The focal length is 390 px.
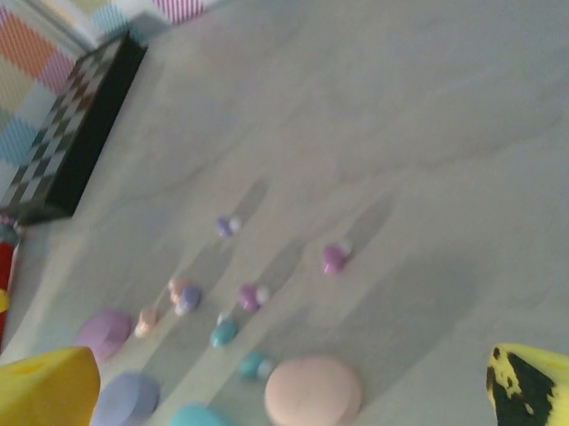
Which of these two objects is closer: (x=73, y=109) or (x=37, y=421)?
(x=37, y=421)

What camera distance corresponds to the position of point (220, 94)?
0.50 meters

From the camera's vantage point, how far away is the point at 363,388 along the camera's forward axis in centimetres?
24.1

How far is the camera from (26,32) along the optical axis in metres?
0.77

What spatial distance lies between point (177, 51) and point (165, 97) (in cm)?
10.6

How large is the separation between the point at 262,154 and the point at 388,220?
6.47 inches

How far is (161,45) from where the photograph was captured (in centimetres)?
68.9

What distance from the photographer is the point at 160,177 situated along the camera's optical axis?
48.7 centimetres

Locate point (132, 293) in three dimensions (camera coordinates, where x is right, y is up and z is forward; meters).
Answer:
(-0.161, -0.086, 0.413)

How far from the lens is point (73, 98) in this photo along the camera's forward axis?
692 millimetres

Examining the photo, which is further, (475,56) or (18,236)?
(18,236)

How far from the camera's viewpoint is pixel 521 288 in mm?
218

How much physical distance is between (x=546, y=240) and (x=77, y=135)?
0.62 m

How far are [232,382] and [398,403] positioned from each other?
0.13 m

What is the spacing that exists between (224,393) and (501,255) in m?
0.22

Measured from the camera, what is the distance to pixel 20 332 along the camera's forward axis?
505mm

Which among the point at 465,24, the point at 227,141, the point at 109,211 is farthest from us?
the point at 109,211

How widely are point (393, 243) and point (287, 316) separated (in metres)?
0.10

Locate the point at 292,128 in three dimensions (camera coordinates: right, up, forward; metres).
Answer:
(0.008, 0.084, 0.390)

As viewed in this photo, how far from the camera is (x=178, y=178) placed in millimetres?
465

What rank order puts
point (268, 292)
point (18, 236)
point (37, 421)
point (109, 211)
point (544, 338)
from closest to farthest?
point (37, 421), point (544, 338), point (268, 292), point (109, 211), point (18, 236)

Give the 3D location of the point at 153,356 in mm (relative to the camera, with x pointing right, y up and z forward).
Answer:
(-119, -131, 353)

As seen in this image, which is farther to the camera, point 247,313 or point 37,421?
point 247,313
